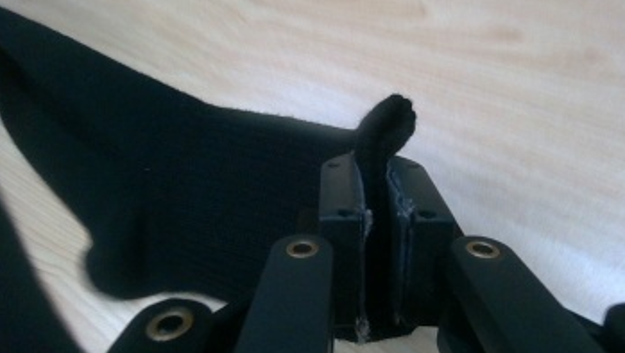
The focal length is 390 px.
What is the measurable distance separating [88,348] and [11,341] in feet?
0.110

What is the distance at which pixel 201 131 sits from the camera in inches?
7.14

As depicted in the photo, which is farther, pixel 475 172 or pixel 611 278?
pixel 475 172

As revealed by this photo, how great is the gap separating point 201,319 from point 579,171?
15.3 centimetres

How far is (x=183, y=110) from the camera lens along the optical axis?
19.2 centimetres

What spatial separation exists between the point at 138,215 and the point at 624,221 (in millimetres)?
195

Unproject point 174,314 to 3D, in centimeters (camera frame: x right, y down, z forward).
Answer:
(-2.1, 2.1, 6.2)

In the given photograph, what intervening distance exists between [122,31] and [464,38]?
0.209 m

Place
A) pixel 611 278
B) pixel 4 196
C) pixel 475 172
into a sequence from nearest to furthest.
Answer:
pixel 611 278 → pixel 475 172 → pixel 4 196

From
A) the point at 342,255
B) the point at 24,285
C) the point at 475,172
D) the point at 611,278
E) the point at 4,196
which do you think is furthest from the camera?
the point at 4,196

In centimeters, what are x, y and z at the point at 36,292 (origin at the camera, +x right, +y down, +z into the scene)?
(-12.1, 5.1, 17.5)

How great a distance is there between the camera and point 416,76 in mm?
186

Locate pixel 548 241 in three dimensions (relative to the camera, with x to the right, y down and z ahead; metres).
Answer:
(0.087, 0.024, 0.139)

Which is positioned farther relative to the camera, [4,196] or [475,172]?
[4,196]

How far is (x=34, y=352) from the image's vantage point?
0.157m

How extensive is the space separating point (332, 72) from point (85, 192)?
0.135m

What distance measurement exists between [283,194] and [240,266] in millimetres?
31

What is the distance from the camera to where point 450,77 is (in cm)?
18.2

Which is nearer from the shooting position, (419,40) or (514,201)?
(514,201)

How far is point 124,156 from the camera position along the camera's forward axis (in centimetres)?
18.9

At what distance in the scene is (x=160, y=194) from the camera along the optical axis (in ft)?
0.576

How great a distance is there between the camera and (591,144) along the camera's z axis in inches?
6.00

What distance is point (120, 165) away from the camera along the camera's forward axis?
0.189 meters
